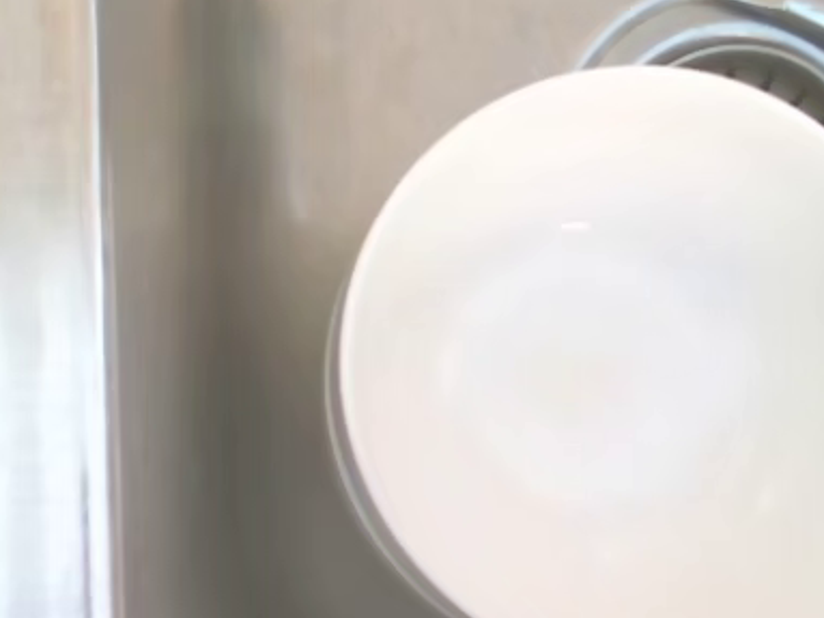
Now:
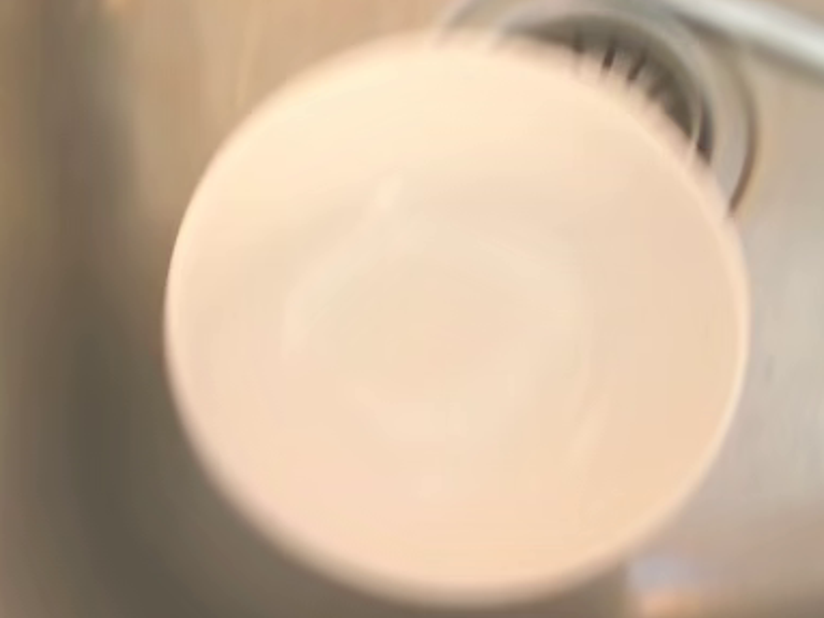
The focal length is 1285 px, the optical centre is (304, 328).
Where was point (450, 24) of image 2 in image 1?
[603, 47]
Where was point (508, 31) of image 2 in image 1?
[662, 59]
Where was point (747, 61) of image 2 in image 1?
out of view
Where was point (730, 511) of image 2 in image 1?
out of view
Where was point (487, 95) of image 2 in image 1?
[702, 131]
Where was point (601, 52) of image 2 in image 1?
[763, 86]
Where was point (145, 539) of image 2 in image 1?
[262, 570]
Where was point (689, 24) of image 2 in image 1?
out of view
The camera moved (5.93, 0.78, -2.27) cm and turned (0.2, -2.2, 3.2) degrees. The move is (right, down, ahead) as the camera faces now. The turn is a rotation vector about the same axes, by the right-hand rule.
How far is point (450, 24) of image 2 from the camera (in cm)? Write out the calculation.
Same point in image 1: (603, 47)
Lens distortion: small
Without the rotation = (603, 47) rotated by (-0.2, 2.2, -3.2) degrees = (639, 31)
Shift in x = 639 - 450 = 189 px
Pixels from centre = 639 - 304 = 335 px
Depth = (focal length * move right - pixels from centre * move ahead) / shift = (1285 * 5.93 - 335 * (-2.27)) / 189 = (7620.05 - (-760.45)) / 189 = 8380.5 / 189 = 44.3 cm
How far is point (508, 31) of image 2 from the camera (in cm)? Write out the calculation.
Same point in image 1: (662, 59)
Lens distortion: small
Without the rotation = (662, 59) rotated by (-0.2, 2.2, -3.2) degrees = (700, 40)
Shift in x = 700 - 508 = 192 px
Pixels from centre = 700 - 304 = 396 px
Depth = (focal length * move right - pixels from centre * move ahead) / shift = (1285 * 5.93 - 396 * (-2.27)) / 192 = (7620.05 - (-898.92)) / 192 = 8518.97 / 192 = 44.4 cm
